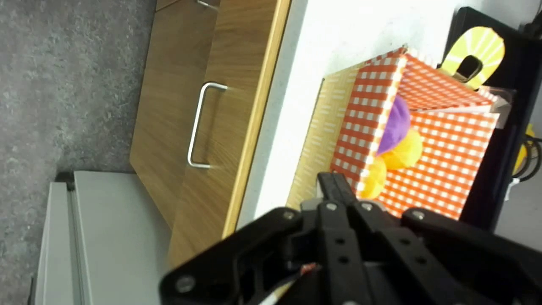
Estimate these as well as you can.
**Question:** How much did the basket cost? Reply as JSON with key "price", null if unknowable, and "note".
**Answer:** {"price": null, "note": "The photo doesn't show what the basket cost."}

**Question:** please estimate depth for the silver bar handle @ 196,127
**Answer:** around 15.1 inches

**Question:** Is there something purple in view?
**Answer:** Yes, there is.

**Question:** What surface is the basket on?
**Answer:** It is on a white countertop above wood-look cabinets.

**Question:** camera to the gingham-lined basket @ 368,110 distance pls
**Answer:** around 9.7 inches

**Question:** What distance is the white countertop @ 291,127 from the camera at?
**Answer:** around 12.3 inches

**Question:** How far is pixel 497,248 from me, looking through this camera?
**Answer:** around 3.9 inches

